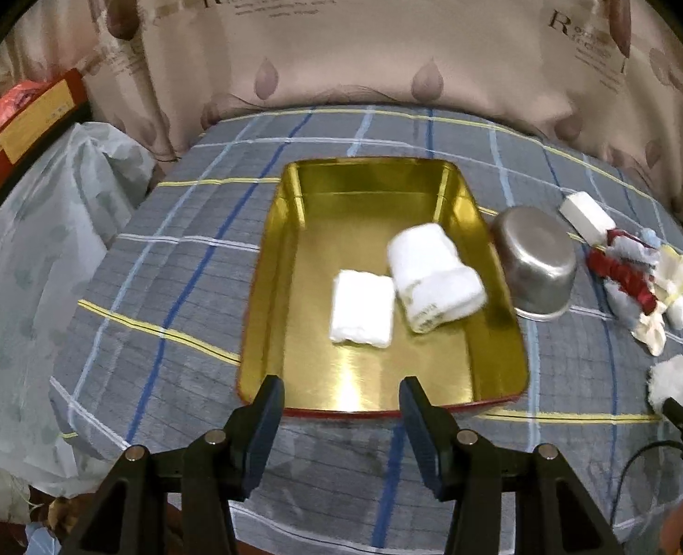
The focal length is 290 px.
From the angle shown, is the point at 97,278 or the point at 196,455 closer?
the point at 196,455

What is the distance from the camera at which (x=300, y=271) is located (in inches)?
9.89

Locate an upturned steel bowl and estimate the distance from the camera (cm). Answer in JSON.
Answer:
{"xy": [538, 263], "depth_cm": 19.9}

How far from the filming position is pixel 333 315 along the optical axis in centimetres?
20.7

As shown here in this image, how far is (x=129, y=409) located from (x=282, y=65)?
0.568 metres

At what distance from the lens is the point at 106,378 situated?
0.637 ft

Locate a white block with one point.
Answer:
(585, 214)

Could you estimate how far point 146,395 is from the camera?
186 millimetres

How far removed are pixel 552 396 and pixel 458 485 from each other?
0.182m

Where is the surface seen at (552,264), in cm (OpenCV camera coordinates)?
(18.1, -1.5, 19.7)

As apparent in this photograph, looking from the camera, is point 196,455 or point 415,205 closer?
point 196,455

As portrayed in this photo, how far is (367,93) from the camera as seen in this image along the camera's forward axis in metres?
0.446

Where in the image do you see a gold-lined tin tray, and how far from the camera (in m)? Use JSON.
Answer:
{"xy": [299, 282], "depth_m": 0.245}

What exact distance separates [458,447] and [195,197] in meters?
0.389

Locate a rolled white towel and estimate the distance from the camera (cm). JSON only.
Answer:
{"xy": [434, 279], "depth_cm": 19.6}

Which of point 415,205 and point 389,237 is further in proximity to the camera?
point 415,205

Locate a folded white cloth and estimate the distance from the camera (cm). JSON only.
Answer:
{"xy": [362, 307], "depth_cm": 20.8}

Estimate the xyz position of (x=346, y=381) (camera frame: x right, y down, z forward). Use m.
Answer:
(0.004, 0.073, 0.192)

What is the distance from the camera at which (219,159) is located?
393 mm

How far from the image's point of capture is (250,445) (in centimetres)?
7.0

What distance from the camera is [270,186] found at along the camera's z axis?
33.1cm

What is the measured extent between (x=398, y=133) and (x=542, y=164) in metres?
0.241
